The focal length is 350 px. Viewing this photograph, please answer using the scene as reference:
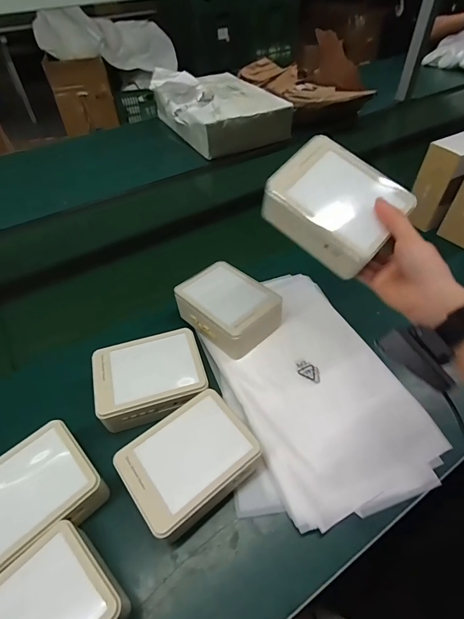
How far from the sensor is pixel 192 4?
2.071m

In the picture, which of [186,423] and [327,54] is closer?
[186,423]

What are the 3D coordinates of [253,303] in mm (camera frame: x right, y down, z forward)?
(31, -9, 517)

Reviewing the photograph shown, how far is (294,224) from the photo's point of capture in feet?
1.299

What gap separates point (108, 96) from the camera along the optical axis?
7.005ft

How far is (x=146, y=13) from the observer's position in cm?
200.9

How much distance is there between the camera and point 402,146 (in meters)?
1.218

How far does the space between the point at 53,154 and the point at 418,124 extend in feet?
4.765

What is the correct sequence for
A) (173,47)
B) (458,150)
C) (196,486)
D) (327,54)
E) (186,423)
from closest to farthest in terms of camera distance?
1. (196,486)
2. (186,423)
3. (458,150)
4. (327,54)
5. (173,47)

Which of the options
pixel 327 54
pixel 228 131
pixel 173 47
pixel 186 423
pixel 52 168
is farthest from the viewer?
pixel 173 47

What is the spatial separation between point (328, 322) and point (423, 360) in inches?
9.14

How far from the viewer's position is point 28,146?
1.699 metres

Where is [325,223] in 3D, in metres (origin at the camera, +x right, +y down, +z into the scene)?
(0.100, -0.092, 0.377)

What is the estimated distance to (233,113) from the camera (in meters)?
0.916

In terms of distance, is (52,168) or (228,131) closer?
(228,131)

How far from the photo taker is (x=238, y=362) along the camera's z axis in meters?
0.509

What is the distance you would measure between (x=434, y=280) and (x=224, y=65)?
8.710 ft

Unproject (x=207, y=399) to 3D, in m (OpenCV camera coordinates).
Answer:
(-0.030, 0.111, 0.433)

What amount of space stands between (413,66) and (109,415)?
1.344 meters

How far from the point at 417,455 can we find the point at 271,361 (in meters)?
0.213

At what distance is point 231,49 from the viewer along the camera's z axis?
7.807 feet

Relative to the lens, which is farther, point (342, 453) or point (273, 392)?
point (273, 392)

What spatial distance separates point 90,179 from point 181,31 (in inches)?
51.55
